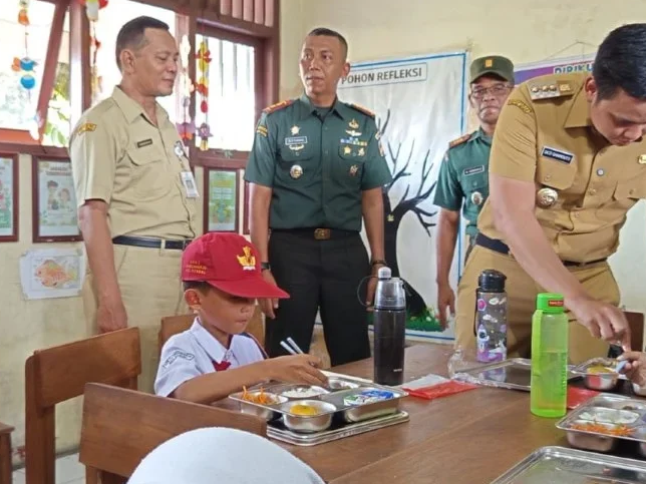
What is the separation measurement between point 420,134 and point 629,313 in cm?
186

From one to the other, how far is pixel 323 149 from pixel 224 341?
1.33 meters

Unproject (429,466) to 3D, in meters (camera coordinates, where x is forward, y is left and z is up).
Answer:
(1.14, -0.15, -0.31)

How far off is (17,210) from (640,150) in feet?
7.05

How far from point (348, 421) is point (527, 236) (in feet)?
2.47

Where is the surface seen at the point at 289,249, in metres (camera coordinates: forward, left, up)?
(2.91, 0.12, -0.03)

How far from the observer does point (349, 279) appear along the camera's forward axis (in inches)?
116

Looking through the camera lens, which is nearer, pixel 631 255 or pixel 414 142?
pixel 631 255

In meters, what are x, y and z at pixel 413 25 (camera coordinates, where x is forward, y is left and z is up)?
(3.88, -0.43, 1.03)

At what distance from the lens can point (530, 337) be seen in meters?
2.08

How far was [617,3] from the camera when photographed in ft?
10.7

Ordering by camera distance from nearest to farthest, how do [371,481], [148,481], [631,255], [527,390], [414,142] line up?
[148,481], [371,481], [527,390], [631,255], [414,142]

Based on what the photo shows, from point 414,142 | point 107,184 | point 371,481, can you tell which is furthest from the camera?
point 414,142

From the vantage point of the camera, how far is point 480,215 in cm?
220

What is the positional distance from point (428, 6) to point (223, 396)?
283cm

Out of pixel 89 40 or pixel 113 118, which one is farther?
pixel 89 40

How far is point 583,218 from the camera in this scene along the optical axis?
6.54ft

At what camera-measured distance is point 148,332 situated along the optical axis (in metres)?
2.64

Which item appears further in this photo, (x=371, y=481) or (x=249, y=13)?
(x=249, y=13)

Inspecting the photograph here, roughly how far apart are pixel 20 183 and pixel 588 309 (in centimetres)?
216

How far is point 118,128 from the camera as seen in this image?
260cm

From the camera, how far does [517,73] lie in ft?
11.5

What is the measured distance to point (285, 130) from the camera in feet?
9.67
